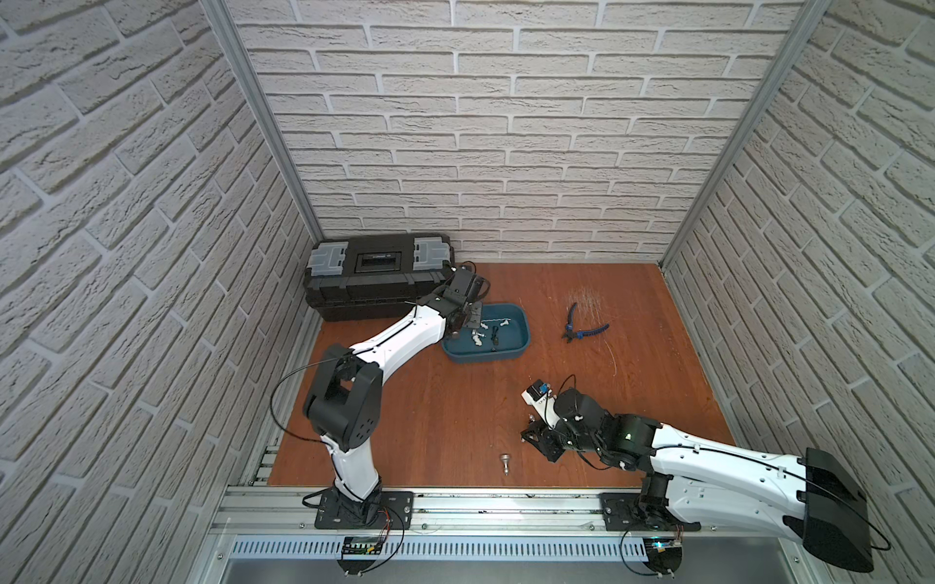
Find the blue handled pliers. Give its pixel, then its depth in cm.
(570, 334), 103.2 cm
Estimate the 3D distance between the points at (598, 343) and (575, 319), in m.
0.100
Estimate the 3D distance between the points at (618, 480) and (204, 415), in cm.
89.3
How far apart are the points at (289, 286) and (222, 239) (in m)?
0.291
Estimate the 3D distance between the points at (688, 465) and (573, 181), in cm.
78.3
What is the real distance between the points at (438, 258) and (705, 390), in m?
0.802
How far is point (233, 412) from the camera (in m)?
0.792
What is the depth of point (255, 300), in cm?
86.0
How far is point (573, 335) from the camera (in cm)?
102.9
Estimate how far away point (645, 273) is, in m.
1.211
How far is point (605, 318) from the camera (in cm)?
108.7
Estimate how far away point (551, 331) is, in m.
1.049
